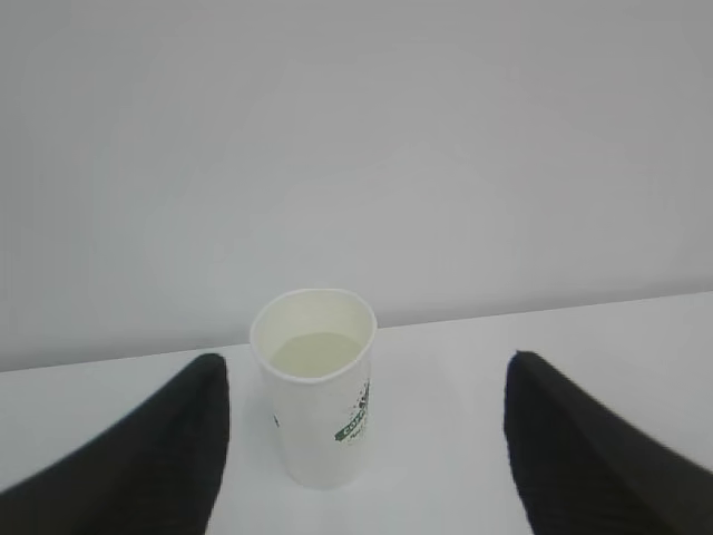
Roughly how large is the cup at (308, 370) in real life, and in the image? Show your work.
Real size: about 13.0 cm
Opposite edges: (298, 481), (317, 289)
Size in pixels = sqrt((317 - 298)^2 + (481 - 289)^2) = 193 px
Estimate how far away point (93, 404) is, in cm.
46.0
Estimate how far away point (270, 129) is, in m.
0.421
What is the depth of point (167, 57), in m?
0.381
